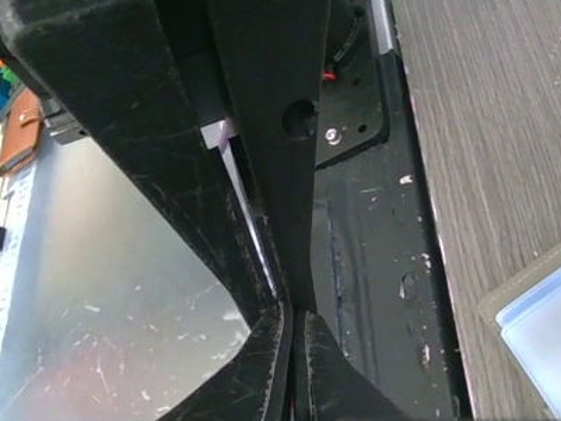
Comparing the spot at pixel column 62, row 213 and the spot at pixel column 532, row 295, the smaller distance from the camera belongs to the spot at pixel column 532, row 295.
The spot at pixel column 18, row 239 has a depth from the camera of 67.7 centimeters.
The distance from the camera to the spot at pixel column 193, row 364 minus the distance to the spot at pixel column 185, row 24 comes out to 30.1 centimeters.
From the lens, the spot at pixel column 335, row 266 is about 36.5 centimeters away.
